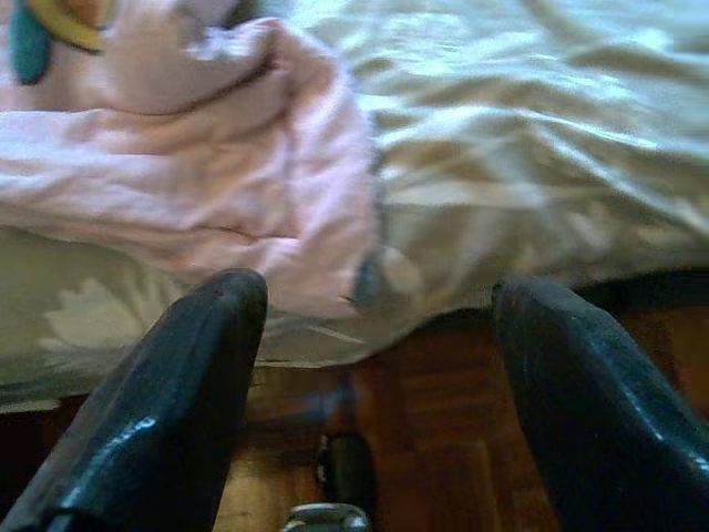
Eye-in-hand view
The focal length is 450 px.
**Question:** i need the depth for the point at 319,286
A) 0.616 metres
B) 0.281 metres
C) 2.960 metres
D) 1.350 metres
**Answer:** B

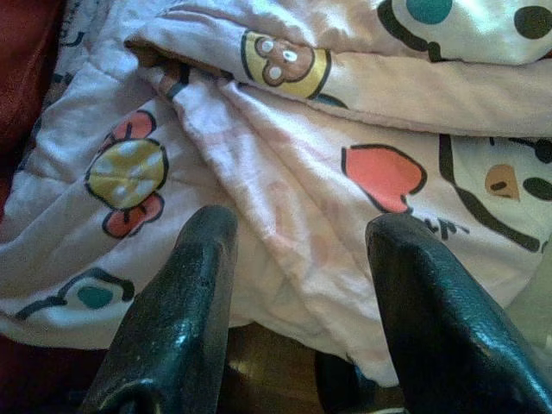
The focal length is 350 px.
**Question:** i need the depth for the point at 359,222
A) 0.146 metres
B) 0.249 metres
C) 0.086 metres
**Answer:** B

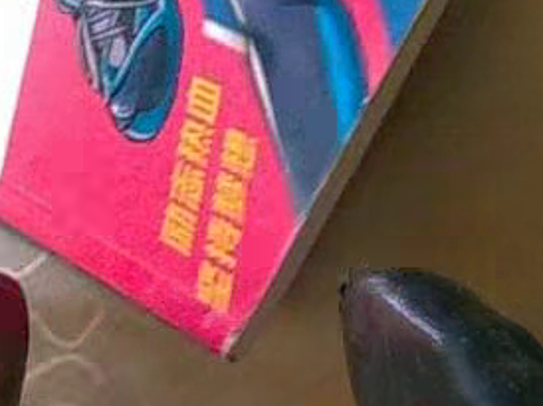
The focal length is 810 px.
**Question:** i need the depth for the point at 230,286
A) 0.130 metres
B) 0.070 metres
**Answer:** A

